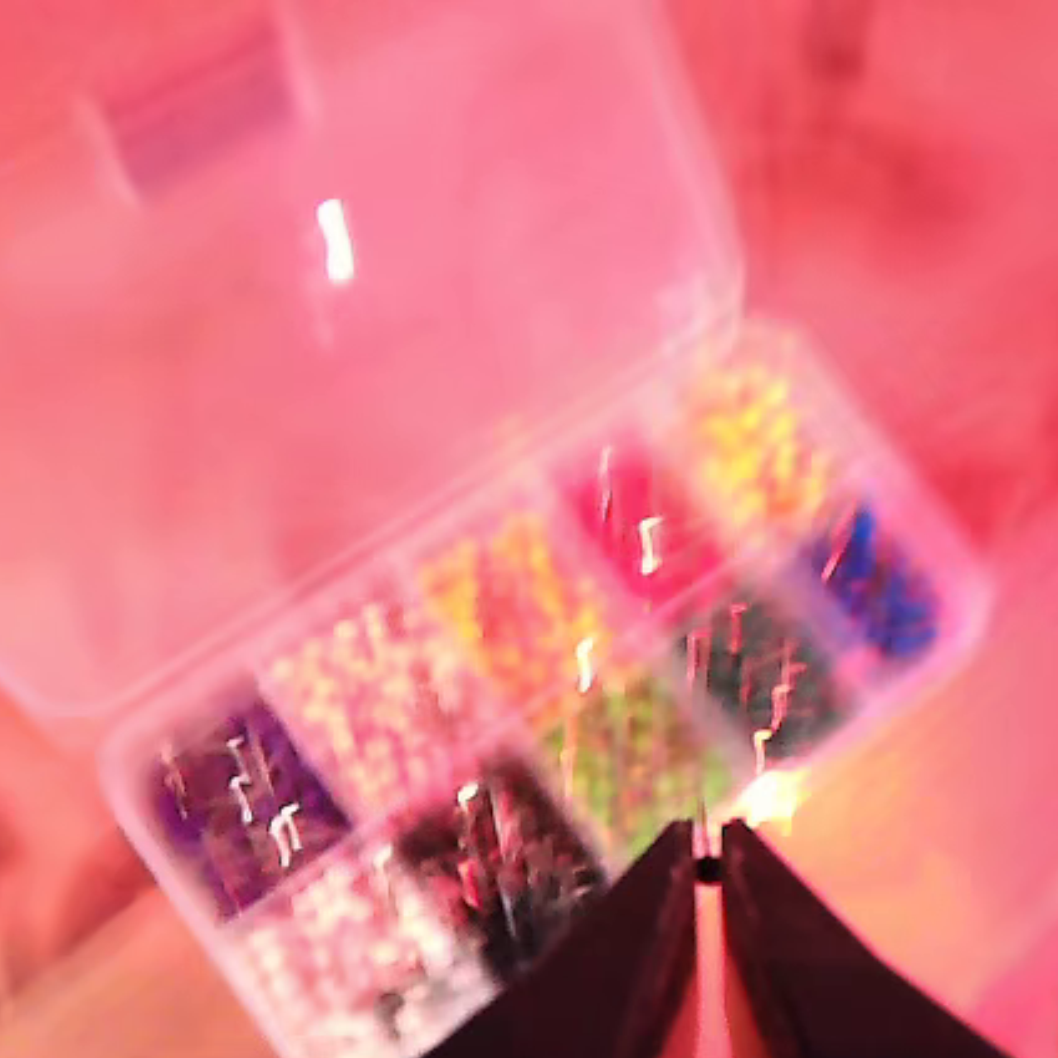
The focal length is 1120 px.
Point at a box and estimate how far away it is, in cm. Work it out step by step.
Pixel: (349, 454)
Edges: (31, 710), (739, 293)
Size in the image = sqrt((739 - 31)^2 + (710 - 293)^2) = 822 px
Actual size ≈ 14.3 cm
Distance from the camera = focal length * actual size / size in the image = 1120 * 14.3 / 822 = 19.5 cm
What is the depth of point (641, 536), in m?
0.191
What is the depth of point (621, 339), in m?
0.212
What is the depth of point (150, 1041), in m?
0.168
